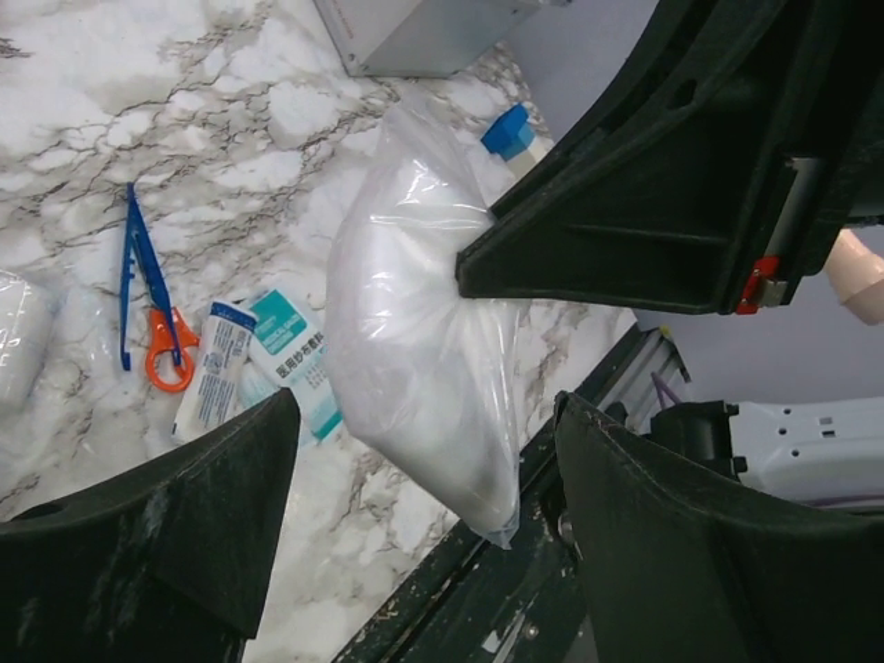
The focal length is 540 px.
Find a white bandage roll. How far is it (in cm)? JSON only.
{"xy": [29, 307], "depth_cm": 23.1}
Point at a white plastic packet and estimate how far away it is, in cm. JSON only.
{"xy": [419, 359], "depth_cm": 13.5}
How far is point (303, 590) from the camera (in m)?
0.31
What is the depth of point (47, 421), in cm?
24.9
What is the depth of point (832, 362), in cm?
66.5
